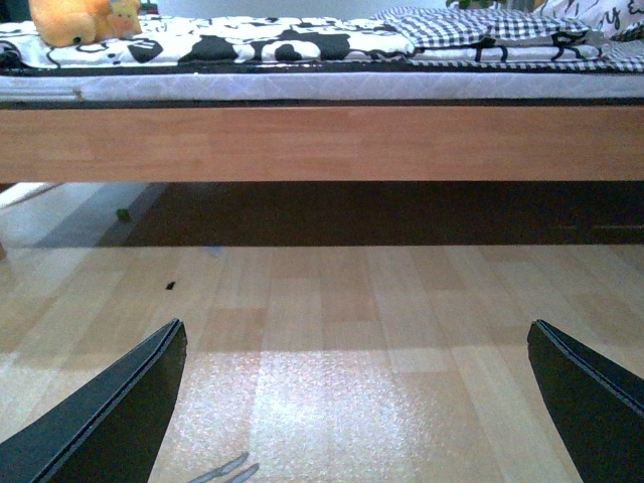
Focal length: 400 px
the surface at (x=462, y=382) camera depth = 764 mm
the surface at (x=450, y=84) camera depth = 839 mm
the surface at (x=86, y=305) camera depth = 958 mm
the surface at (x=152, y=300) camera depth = 978 mm
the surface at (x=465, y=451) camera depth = 633 mm
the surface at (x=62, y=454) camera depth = 61 mm
